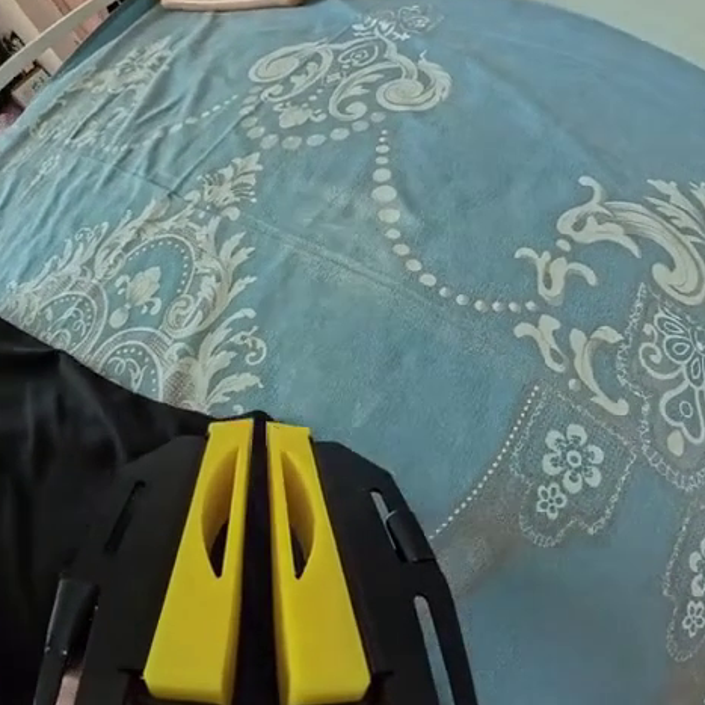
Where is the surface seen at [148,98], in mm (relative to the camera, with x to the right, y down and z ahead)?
(-225, -324, 439)

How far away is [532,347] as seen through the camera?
0.240m

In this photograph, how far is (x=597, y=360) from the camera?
0.233 m

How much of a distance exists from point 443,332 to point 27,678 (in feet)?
1.085

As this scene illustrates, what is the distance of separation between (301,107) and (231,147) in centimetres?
7.7

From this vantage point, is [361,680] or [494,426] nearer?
[361,680]

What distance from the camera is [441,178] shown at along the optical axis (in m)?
0.308

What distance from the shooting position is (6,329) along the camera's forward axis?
0.273 metres

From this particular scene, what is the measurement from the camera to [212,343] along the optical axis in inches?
10.47

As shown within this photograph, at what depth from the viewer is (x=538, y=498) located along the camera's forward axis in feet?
0.661

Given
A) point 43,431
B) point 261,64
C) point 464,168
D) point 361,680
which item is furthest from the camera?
point 261,64

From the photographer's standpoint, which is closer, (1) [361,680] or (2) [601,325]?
(1) [361,680]

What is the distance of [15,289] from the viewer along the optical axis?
327 millimetres

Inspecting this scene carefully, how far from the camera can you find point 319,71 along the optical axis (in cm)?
40.3

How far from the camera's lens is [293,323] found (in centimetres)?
26.4

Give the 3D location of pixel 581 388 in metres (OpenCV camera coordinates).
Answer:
(0.130, 0.015, 0.226)

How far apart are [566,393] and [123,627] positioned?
0.235m

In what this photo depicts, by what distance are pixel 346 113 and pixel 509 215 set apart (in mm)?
175

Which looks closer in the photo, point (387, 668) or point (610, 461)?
point (387, 668)

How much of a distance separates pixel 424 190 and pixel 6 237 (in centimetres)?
43.7

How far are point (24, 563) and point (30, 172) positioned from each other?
0.491 meters

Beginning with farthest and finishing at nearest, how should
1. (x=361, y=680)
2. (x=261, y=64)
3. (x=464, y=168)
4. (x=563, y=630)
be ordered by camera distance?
(x=261, y=64) → (x=464, y=168) → (x=563, y=630) → (x=361, y=680)

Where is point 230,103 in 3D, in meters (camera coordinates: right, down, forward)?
(-0.112, -0.265, 0.399)
